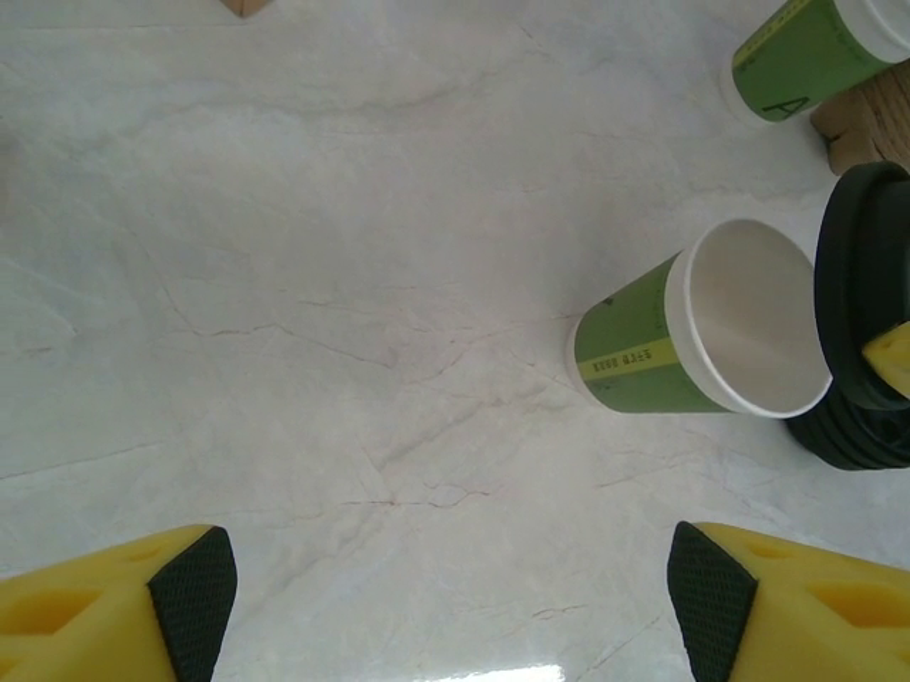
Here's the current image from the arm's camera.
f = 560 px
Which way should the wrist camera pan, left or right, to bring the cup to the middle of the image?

Right.

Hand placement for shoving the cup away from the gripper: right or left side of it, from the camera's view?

Left.

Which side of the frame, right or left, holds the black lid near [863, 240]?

Right.

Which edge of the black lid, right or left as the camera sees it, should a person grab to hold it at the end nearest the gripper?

Left.

